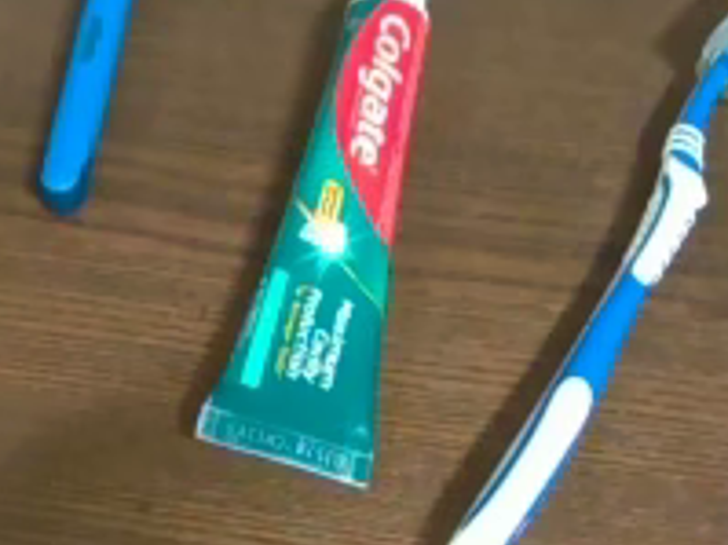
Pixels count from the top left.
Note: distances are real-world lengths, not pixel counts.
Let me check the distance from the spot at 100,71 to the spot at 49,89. 2.0 cm
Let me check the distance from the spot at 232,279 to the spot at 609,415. 8.3 cm
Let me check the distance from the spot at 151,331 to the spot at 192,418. 2.3 cm
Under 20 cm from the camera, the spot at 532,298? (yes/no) No
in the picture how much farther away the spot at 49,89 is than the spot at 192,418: 5.1 cm
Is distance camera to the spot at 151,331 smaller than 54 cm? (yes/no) Yes
